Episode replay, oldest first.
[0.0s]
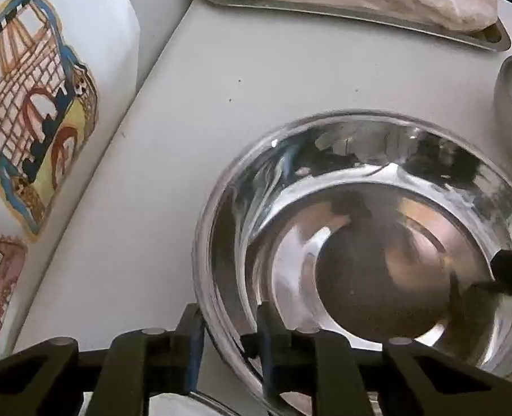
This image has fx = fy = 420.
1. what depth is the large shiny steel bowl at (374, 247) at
Approximately 204 mm
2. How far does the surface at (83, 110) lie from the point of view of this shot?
Approximately 197 mm
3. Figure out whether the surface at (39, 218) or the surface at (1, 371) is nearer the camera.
The surface at (1, 371)
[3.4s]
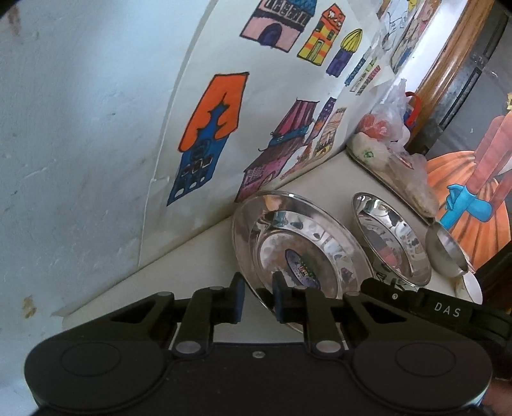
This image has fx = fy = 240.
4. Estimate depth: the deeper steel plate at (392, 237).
Approximately 329 mm
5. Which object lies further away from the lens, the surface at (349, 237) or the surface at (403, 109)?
The surface at (403, 109)
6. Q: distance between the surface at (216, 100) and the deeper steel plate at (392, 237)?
Approximately 332 mm
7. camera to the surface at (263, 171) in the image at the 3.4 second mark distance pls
Approximately 218 mm
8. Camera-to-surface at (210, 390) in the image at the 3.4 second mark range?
Approximately 44 mm
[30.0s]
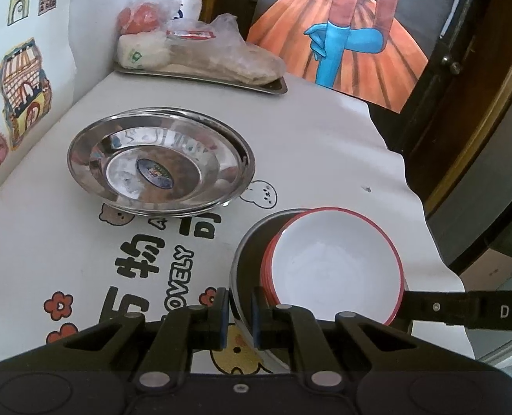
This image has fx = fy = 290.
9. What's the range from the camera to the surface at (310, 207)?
Approximately 299 mm
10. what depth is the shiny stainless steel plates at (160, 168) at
Approximately 267 mm
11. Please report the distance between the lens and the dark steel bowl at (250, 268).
Approximately 162 mm
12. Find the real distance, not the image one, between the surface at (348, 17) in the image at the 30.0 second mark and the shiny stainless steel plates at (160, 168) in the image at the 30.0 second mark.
Approximately 803 mm
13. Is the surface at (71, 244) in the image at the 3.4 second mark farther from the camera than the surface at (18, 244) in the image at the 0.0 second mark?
Nope
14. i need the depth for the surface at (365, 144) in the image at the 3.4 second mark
Approximately 477 mm
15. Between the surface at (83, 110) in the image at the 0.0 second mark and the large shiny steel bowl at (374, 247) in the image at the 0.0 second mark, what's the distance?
Approximately 161 mm
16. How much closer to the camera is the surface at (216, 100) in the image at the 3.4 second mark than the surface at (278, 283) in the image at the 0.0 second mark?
89 mm
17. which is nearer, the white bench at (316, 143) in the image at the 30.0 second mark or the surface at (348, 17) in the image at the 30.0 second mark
The white bench at (316, 143) in the image at the 30.0 second mark
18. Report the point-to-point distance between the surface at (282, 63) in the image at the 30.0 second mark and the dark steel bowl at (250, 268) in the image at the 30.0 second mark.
Approximately 465 mm
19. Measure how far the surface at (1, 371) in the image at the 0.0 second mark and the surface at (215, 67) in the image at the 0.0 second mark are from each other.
Approximately 259 mm
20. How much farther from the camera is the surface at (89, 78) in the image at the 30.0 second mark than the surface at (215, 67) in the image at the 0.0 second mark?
64 mm
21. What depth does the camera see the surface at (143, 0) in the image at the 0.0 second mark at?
Approximately 255 mm
